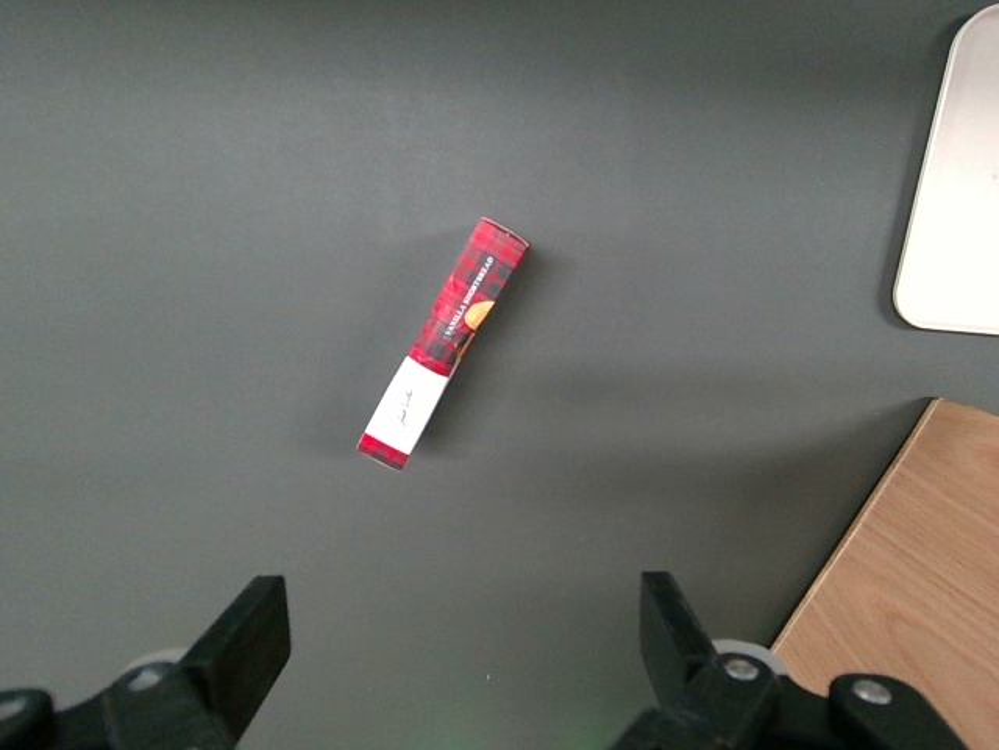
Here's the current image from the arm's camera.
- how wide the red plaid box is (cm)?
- 3.7 centimeters
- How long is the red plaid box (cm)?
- 21.3 centimeters
